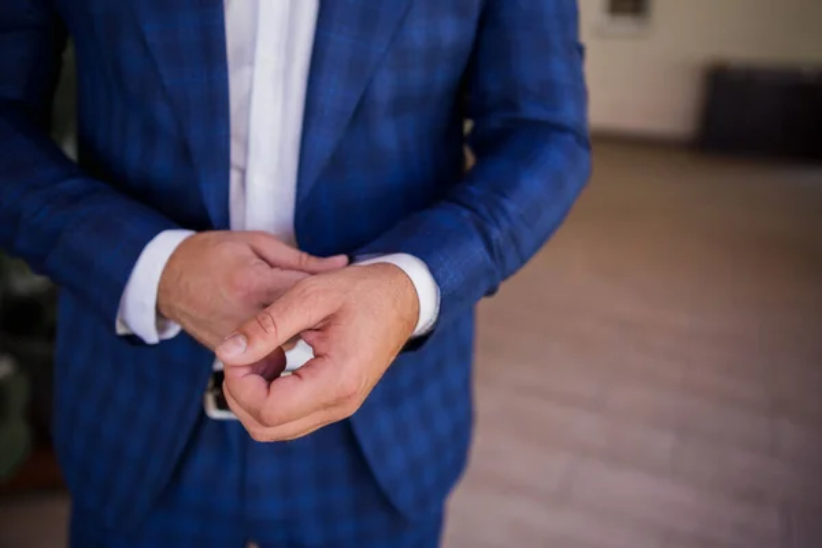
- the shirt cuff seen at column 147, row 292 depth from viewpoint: 72.4cm
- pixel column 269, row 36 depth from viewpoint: 74.8cm
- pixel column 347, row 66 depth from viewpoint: 74.7cm
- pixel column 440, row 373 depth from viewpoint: 86.0cm
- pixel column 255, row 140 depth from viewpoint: 76.4cm
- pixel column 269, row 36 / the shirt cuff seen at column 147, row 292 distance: 18.2cm
